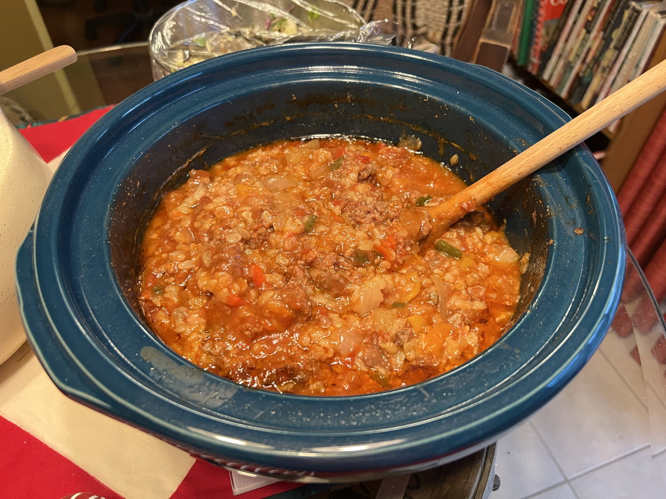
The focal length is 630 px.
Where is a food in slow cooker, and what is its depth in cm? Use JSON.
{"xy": [323, 270], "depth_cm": 37.3}
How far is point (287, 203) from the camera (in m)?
0.413
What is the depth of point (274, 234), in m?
0.390
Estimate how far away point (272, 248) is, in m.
0.391
